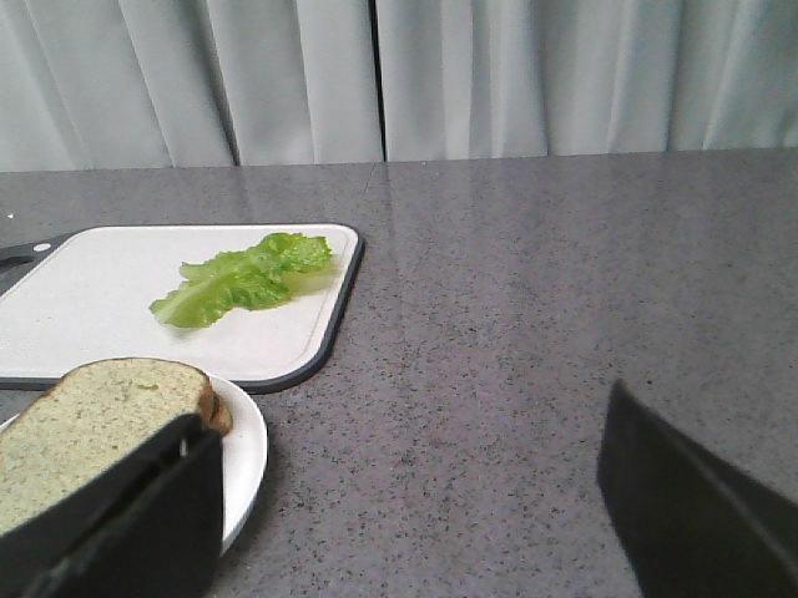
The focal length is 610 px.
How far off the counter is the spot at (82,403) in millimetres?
About 41 millimeters
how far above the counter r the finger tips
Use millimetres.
About 189 millimeters
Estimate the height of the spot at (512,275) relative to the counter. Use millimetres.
About 0 millimeters
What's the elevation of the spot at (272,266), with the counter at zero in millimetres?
About 28 millimeters
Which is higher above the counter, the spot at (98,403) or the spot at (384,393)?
The spot at (98,403)
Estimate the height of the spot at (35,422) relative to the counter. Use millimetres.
About 41 millimeters
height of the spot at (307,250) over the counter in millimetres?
About 28 millimeters
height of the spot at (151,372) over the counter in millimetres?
About 40 millimeters
